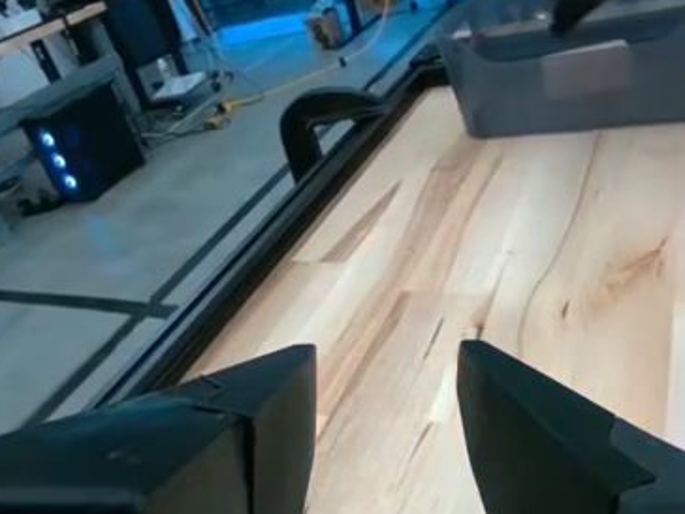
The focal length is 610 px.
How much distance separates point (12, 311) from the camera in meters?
2.400

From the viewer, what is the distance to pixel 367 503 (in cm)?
23.1

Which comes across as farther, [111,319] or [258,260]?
[111,319]

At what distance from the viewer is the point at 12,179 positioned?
3321 millimetres

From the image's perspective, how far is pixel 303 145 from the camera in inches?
22.32

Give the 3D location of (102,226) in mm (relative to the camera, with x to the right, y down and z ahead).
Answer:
(-1175, -147, 2946)

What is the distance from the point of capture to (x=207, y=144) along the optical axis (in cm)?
355.1

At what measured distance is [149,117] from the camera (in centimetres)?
403.6

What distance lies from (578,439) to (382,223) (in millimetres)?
345

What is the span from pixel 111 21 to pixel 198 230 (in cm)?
191.4

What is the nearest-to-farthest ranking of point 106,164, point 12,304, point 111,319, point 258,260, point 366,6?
point 258,260, point 111,319, point 12,304, point 106,164, point 366,6

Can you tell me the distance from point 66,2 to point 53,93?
58.6 cm

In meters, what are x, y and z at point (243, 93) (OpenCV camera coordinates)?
(-0.654, -1.075, 4.005)

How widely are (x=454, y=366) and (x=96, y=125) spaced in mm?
3453

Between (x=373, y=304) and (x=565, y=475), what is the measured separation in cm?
27.1

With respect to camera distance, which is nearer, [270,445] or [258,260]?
[270,445]

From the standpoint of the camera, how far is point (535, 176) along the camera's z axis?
0.409 meters

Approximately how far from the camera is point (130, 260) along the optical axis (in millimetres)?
2517

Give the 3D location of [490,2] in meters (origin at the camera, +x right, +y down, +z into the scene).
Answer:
(0.129, -0.222, 0.538)

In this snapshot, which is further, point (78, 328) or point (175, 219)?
point (175, 219)

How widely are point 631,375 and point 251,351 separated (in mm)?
187

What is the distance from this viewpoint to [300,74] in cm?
401.0

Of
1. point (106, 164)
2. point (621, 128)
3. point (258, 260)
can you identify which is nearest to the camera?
point (258, 260)
